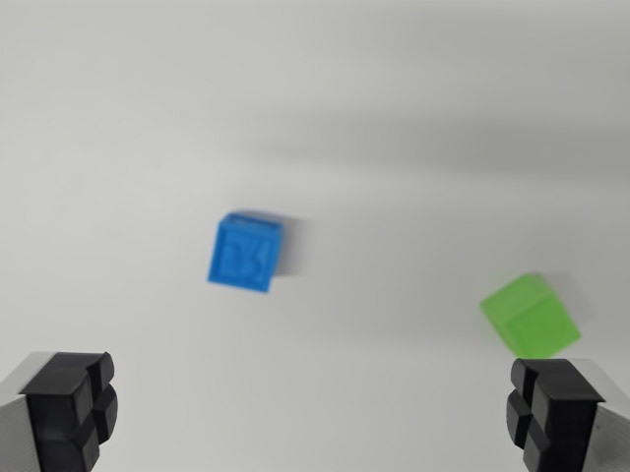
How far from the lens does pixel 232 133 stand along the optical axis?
0.452 meters

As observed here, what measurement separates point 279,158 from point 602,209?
305 mm

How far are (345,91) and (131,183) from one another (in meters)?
0.212

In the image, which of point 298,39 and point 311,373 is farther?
point 311,373

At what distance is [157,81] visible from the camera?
44.3cm

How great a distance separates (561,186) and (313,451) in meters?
0.353

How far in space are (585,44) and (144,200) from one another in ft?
1.376

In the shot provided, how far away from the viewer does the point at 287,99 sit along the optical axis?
0.448 metres

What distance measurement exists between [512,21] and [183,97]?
0.297 m

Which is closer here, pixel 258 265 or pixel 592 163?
pixel 258 265

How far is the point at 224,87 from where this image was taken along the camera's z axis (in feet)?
1.460

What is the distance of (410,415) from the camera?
50.2 centimetres

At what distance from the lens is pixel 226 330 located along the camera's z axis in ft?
1.589

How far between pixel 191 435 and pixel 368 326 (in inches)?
8.21

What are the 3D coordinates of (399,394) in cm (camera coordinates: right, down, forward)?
(7.6, 15.7, 49.8)

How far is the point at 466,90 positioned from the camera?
449 millimetres

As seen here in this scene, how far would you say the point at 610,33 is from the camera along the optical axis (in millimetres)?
443

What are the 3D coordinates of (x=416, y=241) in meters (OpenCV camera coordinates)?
(0.089, 0.003, 0.471)

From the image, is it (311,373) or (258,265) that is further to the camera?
(311,373)

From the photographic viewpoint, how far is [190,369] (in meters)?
0.490

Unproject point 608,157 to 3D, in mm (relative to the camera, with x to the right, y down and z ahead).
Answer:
(262, -73, 460)
